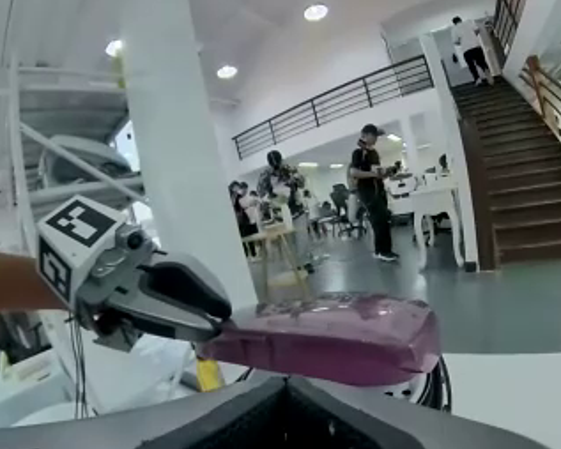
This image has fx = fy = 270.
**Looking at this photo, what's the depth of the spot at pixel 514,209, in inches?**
about 86.4 in

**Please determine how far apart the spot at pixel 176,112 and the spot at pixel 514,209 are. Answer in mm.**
about 3036 mm

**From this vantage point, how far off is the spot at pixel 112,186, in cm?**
about 95.6 cm

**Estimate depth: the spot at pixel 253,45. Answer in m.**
about 7.128 m

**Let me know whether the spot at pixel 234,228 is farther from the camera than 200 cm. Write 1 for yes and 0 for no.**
0

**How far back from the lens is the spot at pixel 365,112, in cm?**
about 603.0 cm

